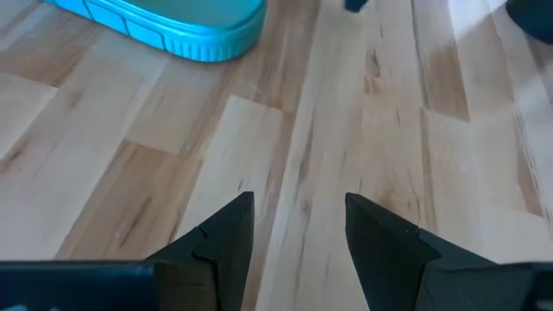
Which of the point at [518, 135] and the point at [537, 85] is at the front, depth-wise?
The point at [518, 135]
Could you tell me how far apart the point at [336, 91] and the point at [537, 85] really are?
~205mm
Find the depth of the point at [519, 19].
~292mm
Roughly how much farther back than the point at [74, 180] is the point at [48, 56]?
~28mm
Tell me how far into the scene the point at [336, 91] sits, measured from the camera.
~196mm
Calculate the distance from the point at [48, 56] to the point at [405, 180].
~225mm
